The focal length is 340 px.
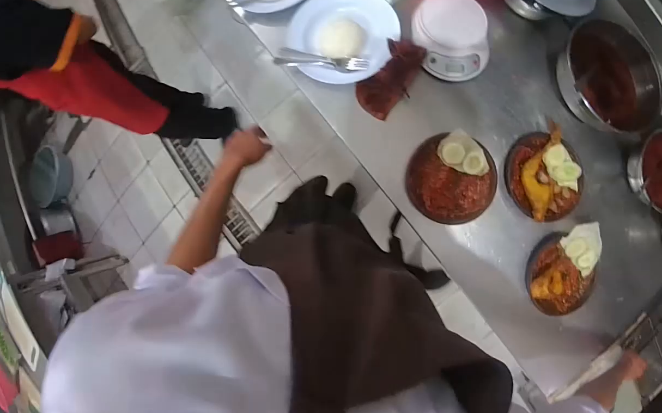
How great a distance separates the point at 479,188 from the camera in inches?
23.69

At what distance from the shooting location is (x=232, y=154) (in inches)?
20.57

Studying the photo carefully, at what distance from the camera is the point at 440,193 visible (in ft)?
2.052

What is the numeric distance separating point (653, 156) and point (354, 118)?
2.190ft

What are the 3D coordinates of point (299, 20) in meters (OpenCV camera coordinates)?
(-0.086, -0.402, 0.649)

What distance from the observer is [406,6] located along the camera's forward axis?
26.32 inches

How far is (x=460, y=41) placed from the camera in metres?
0.572

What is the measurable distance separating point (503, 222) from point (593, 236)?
0.693ft

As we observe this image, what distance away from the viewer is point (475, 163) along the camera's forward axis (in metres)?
0.588

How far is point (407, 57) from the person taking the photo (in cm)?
59.9

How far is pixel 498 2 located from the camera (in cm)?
59.9

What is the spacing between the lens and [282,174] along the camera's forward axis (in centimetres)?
159.2

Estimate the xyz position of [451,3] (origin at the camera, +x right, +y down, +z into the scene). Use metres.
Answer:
(0.218, -0.414, 0.552)

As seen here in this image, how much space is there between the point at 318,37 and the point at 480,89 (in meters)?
0.354

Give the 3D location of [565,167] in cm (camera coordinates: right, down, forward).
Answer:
(47.0, -8.9, 56.0)
